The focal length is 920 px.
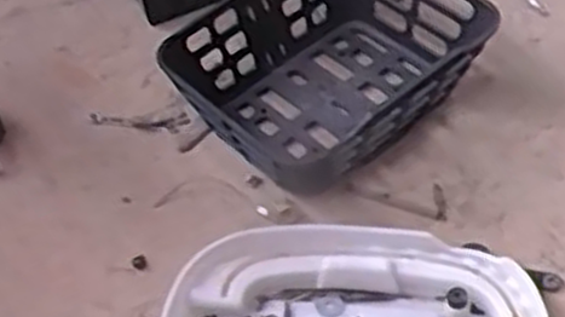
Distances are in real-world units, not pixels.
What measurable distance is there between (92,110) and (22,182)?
0.13 meters

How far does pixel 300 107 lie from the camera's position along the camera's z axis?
111.6cm

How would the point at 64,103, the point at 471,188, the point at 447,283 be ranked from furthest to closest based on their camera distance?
the point at 64,103 > the point at 471,188 > the point at 447,283

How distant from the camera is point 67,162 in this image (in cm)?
110.6

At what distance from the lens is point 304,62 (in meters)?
1.18

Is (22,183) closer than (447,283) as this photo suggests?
No

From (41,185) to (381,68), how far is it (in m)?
0.44

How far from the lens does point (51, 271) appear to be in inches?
38.88

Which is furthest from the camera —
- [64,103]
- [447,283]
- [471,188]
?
[64,103]

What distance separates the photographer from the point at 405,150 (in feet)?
3.51

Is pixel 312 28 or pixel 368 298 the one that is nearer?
pixel 368 298

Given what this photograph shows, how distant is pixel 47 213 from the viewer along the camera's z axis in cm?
103.7

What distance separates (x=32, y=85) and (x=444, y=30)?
524 mm

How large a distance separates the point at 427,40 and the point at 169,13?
0.34m

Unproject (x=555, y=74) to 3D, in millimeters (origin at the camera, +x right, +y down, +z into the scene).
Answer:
(332, -102, 1157)

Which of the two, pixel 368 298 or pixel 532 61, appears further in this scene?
pixel 532 61

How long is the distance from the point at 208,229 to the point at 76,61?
1.037ft

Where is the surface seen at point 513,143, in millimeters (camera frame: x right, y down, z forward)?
(263, -17, 1074)

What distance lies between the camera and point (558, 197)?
1022mm

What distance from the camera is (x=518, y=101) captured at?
1.11m

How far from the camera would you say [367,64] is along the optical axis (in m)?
1.16

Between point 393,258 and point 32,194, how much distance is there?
16.86 inches

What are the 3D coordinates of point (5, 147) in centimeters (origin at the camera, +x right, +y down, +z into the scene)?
(-34.1, -1.5, 111.0)
